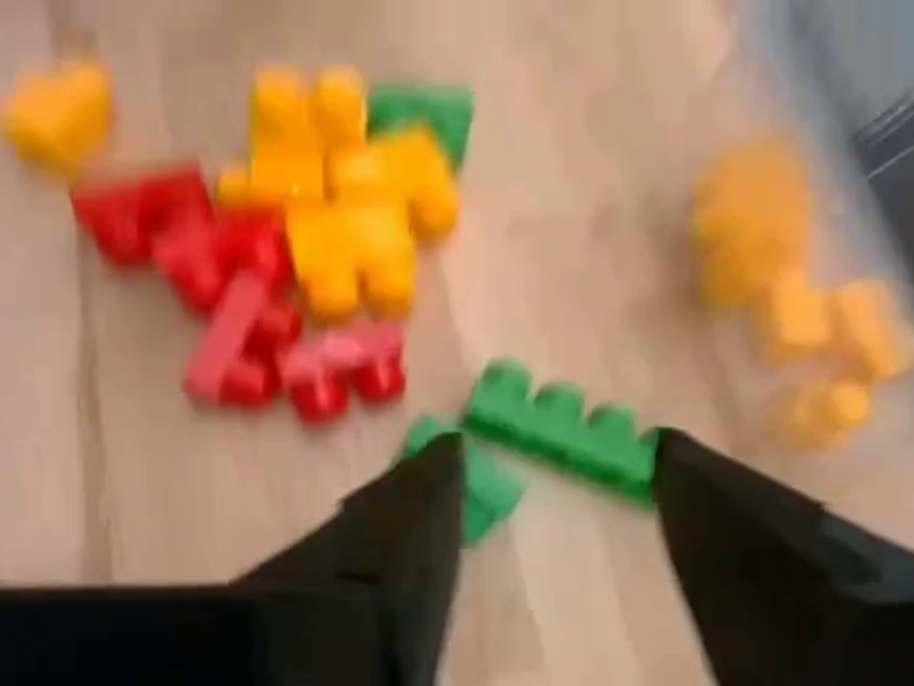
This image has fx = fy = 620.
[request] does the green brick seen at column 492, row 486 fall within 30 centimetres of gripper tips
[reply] Yes
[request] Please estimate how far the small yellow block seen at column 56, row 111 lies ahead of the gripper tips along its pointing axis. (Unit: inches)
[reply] 10.0 inches forward.
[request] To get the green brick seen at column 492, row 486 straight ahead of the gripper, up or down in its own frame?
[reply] To aim directly at the green brick seen at column 492, row 486, the end effector must shift, in its own frame, down.
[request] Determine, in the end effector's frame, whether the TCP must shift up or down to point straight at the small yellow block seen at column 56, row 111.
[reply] You'd move up.
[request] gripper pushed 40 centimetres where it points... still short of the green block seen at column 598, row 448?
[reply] No
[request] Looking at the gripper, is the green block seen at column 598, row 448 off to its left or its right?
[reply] Should be right.
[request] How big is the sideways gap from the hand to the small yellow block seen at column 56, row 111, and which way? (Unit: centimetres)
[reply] 25.2 centimetres to the left, roughly.
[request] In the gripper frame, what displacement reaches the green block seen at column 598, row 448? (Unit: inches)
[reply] You'd move 1.5 inches to the right, 4.3 inches down and 7.6 inches forward.
